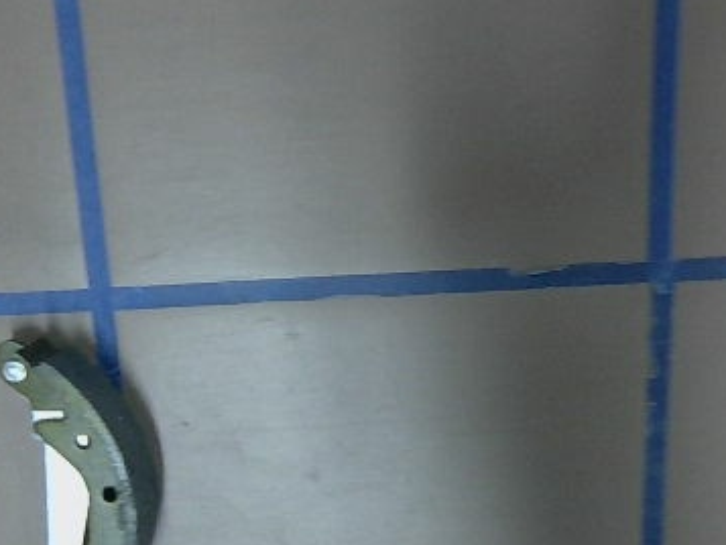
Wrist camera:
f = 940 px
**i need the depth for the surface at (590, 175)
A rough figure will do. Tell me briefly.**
From the lens, the surface at (590, 175) is about 0.41 metres away.

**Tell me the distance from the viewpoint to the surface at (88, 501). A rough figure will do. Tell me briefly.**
Measured from the camera, the surface at (88, 501) is 0.42 metres away.

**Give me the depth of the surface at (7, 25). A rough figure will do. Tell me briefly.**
The depth of the surface at (7, 25) is 0.41 metres.

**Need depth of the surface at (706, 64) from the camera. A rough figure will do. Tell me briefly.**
From the lens, the surface at (706, 64) is about 0.40 metres away.

